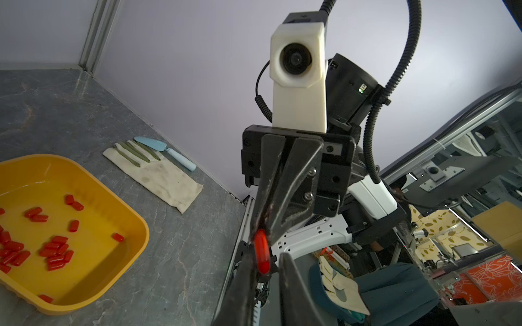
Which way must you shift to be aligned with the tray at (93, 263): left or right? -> Should be left.
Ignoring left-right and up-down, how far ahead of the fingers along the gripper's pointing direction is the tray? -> 15.6cm along the approach axis.
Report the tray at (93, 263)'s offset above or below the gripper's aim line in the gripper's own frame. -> You'd move 21.7cm down.
